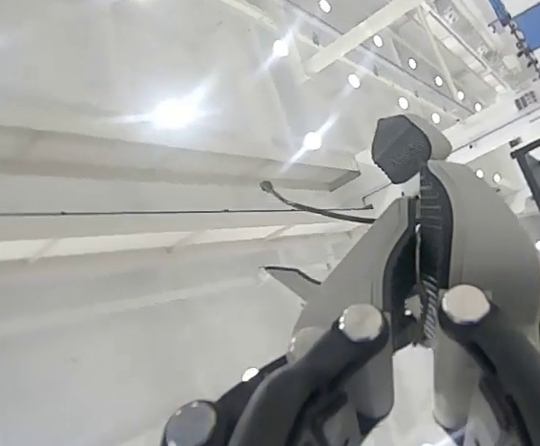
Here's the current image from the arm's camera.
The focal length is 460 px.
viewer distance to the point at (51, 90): 196.0 in
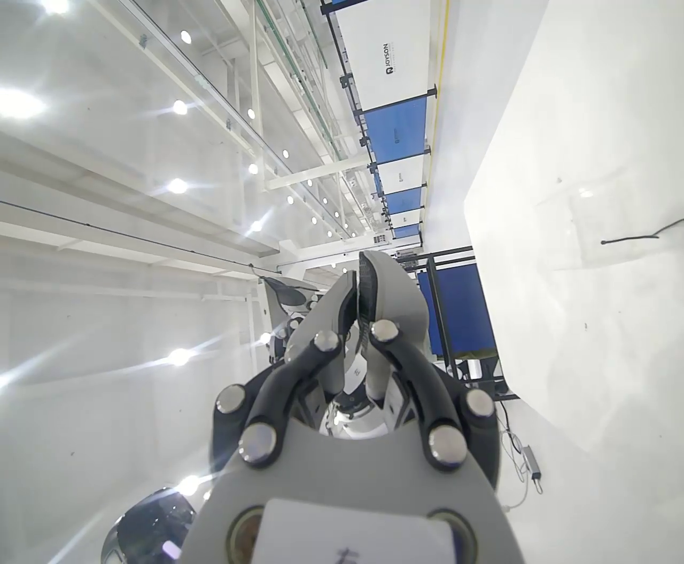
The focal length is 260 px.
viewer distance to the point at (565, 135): 12.3 in
